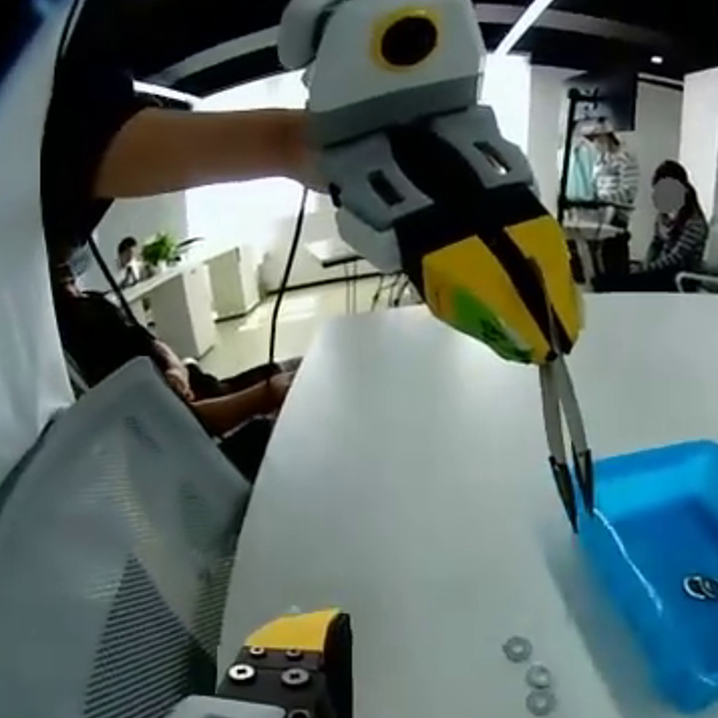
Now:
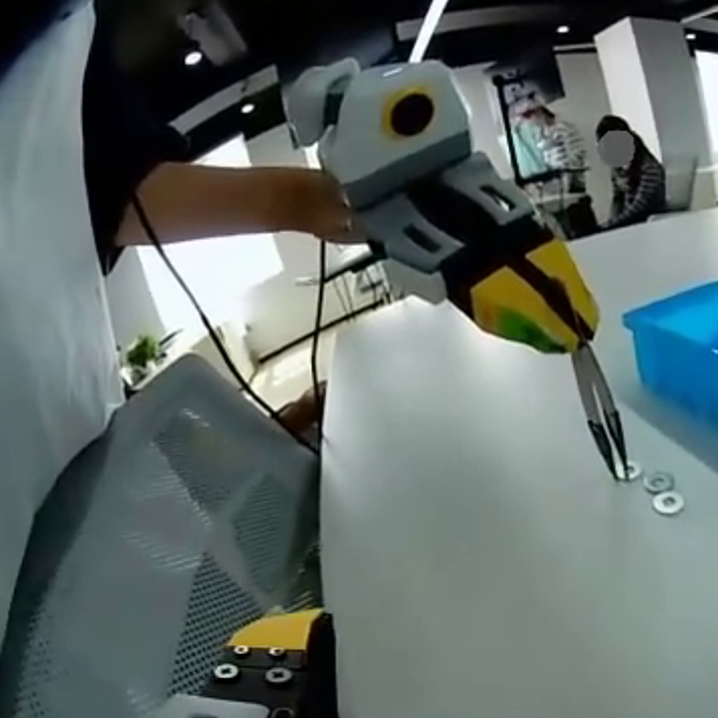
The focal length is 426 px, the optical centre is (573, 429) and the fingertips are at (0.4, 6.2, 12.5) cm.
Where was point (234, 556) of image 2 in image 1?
[154, 585]
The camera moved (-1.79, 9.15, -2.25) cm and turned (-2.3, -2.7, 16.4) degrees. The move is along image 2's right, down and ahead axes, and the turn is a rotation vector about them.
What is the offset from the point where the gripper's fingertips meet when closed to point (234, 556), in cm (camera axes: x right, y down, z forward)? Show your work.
Match in image 1: (154, 585)
Lens distortion: too large to triangulate
Depth ≈ 19.3 cm
Right of the camera ≈ -21.1 cm
Down from the camera ≈ 7.9 cm
From the fingertips = (right, down, depth) - fingertips = (-21.1, 7.9, 19.3) - (0.4, 6.2, 12.5) = (-21.5, 1.7, 6.8) cm
Between the fingers? no
